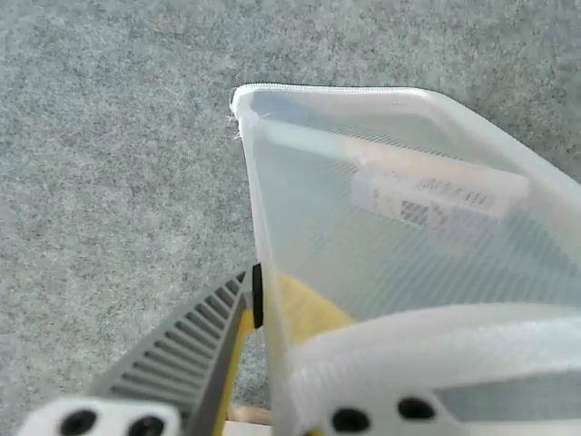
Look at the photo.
point-to-point distance the surface at column 369, row 51–the surface at column 397, row 20 (centimeters) = 2.4
depth at the surface at column 476, row 128 (centimeters) = 25.2
the surface at column 112, row 144 distance to camera (centimeters) = 24.9
sensor-to-surface at column 369, row 51 distance (centimeters) = 25.0
range to the surface at column 465, row 119 (centimeters) = 25.4
